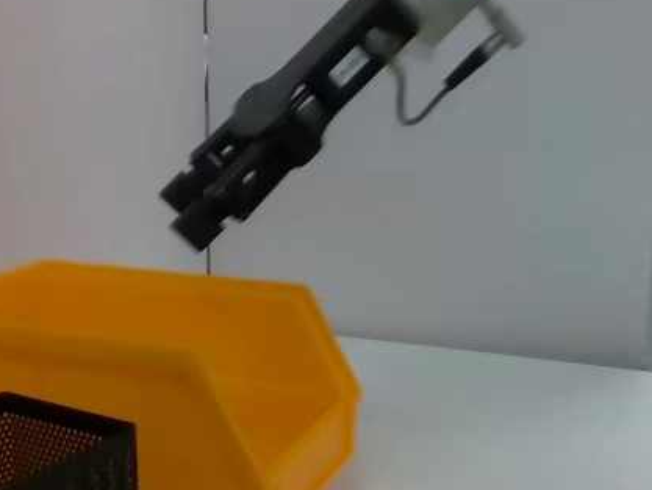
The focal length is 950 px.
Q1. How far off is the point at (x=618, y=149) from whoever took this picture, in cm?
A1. 79.9 cm

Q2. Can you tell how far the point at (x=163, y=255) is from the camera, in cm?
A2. 84.6 cm

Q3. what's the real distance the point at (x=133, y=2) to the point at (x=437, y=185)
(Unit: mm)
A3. 298 mm

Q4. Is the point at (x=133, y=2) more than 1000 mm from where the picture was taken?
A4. no

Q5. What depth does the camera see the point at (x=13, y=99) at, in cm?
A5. 64.1 cm

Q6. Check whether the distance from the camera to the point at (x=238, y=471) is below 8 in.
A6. no

